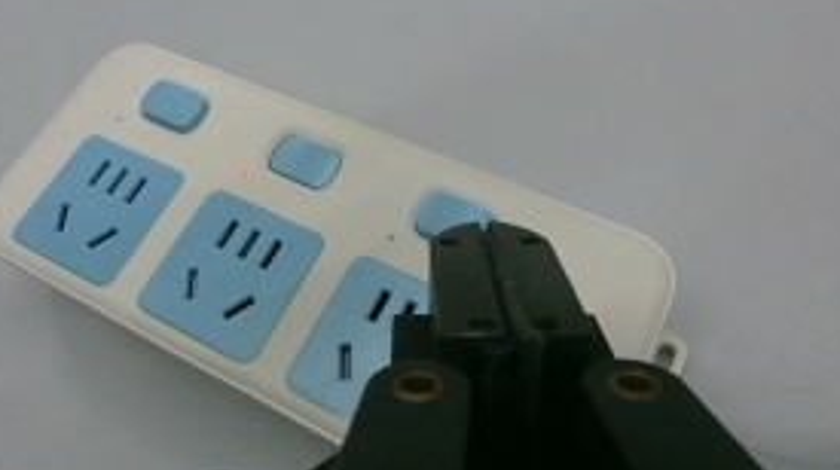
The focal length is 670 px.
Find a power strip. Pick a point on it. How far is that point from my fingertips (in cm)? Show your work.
Where the fingertips would meet: at (487, 276), depth: about 11.4 cm
Power strip: at (221, 212), depth: about 16.2 cm
Ahead = object depth - fingertip depth = 16.2 - 11.4 = 4.8 cm
Right of the fingertips: about -6.1 cm
Down from the fingertips: about -1.2 cm
Straight-line distance = sqrt(ahead^2 + right^2 + down^2) = sqrt(4.8^2 + (-6.1)^2 + (-1.2)^2) = 7.9 cm
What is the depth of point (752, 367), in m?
0.164
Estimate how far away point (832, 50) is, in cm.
20.2
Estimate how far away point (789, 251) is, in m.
0.175
